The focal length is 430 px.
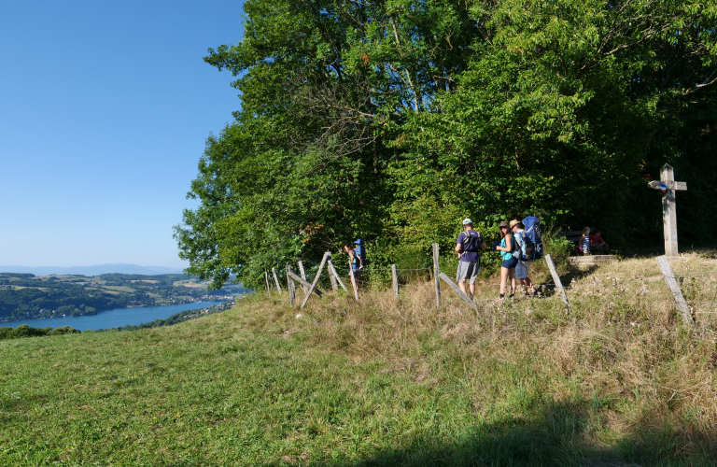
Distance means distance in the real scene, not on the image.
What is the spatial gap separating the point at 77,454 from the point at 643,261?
1321cm

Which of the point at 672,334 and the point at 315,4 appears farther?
the point at 315,4

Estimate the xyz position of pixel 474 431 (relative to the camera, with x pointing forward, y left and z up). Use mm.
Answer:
(4387, -1182, -2017)

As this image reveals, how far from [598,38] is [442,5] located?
7137mm

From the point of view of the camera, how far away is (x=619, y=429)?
4270mm

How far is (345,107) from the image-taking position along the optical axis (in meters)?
17.4

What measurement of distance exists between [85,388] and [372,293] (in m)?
6.04

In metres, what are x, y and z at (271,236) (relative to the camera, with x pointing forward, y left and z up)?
(17.23, 3.49, -0.13)

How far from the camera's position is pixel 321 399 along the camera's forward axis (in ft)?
18.6

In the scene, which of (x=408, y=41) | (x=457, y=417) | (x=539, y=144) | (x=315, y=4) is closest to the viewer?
(x=457, y=417)

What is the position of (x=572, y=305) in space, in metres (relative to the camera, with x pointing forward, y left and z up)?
(6.43, -3.19, -1.08)

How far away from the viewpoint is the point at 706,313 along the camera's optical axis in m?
5.26

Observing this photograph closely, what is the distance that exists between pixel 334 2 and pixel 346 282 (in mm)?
12068

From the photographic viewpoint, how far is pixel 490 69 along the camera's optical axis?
13055mm

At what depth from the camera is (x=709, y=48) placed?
1285 cm

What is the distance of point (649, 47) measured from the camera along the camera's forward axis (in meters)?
13.9

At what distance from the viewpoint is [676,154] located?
1738 cm

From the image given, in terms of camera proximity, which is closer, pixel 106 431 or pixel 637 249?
pixel 106 431

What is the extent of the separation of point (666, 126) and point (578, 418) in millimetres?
17260

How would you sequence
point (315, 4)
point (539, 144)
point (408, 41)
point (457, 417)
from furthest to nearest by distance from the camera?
point (315, 4) > point (408, 41) > point (539, 144) > point (457, 417)

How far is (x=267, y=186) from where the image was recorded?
18.8 meters

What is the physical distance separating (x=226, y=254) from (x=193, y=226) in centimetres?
879

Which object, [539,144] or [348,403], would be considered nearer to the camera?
[348,403]
